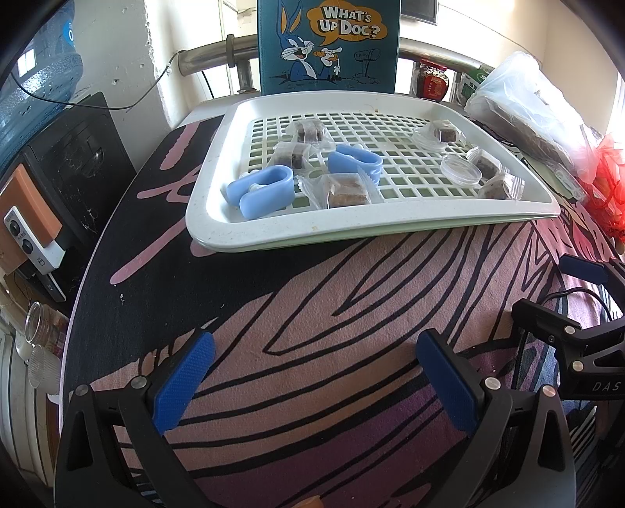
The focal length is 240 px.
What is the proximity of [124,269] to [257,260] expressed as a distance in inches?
4.10

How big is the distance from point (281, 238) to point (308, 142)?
128 mm

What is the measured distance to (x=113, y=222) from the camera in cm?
16.3

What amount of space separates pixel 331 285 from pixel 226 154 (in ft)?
0.41

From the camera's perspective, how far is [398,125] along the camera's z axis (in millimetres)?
243

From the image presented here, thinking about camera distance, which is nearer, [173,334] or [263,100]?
[173,334]

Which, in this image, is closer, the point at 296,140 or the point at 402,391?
the point at 402,391

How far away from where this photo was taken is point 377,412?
0.291ft

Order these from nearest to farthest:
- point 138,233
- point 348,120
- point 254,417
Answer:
1. point 254,417
2. point 138,233
3. point 348,120

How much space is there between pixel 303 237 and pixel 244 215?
0.05 m

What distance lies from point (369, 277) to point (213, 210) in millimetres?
94

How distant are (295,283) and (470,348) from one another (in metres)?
0.10

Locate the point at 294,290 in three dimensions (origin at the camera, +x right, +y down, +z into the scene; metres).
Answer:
(-0.011, 0.015, 0.127)

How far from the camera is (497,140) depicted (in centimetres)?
29.0

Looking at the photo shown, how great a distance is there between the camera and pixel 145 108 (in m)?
0.27

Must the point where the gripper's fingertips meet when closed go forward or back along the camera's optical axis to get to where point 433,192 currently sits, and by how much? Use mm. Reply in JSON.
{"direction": "forward", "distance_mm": 30}

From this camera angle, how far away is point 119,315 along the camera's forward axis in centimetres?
11.3

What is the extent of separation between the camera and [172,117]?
1.055ft

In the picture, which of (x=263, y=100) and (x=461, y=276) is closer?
(x=461, y=276)

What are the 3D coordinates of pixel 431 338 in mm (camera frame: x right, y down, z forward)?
(52, 34, 93)

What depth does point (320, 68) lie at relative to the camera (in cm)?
32.4

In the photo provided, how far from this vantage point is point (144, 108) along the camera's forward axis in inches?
10.68

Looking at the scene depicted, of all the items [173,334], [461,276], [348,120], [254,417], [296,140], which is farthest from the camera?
[348,120]

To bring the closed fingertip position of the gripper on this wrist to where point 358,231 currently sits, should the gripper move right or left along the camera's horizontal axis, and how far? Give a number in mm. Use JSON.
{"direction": "right", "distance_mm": 20}

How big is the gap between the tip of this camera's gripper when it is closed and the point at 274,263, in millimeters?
41

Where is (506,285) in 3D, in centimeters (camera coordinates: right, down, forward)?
(13.2, 1.6, 12.5)

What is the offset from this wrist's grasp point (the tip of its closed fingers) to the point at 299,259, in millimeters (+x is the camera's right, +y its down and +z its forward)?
(-8, -36, 9)
